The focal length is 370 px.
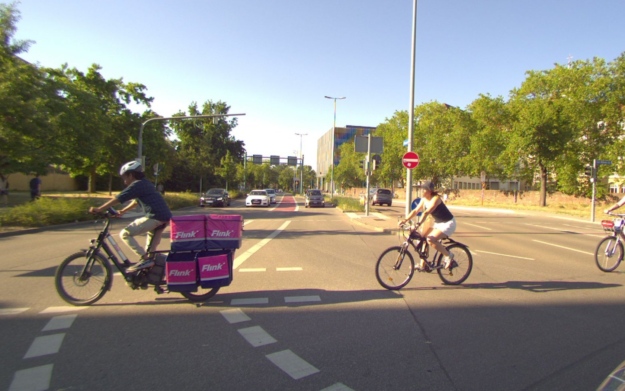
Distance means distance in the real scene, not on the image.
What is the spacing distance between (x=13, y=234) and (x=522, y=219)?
21.4 m

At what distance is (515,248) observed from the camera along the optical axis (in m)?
9.31

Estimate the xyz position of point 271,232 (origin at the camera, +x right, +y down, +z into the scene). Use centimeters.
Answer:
(-138, 122, 1254)

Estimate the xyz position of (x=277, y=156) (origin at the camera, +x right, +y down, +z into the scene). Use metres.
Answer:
(-6.61, -7.07, 69.62)

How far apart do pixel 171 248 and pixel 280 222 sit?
11.3 meters

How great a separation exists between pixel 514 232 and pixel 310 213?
12.0m

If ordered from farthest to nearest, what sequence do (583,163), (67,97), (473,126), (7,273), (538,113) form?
(473,126)
(583,163)
(538,113)
(67,97)
(7,273)

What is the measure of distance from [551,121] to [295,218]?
87.2 feet

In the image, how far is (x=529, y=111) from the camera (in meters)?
36.4

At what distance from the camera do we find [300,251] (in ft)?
28.8

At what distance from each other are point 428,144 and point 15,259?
5927 cm

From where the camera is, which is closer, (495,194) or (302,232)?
(302,232)

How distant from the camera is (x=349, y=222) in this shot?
16.3 metres

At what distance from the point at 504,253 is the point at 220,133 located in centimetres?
7080

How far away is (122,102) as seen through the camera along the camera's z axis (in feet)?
128

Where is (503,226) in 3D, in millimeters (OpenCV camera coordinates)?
(7815, 1232, 14841)

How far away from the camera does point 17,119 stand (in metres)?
12.2

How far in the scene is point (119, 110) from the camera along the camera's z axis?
39200 millimetres

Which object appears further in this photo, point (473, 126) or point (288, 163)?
point (288, 163)

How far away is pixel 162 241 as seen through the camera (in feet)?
16.9

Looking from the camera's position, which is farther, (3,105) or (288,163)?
(288,163)

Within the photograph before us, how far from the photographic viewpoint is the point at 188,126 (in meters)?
72.9

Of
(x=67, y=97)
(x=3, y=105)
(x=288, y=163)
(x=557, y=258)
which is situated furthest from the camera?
(x=288, y=163)
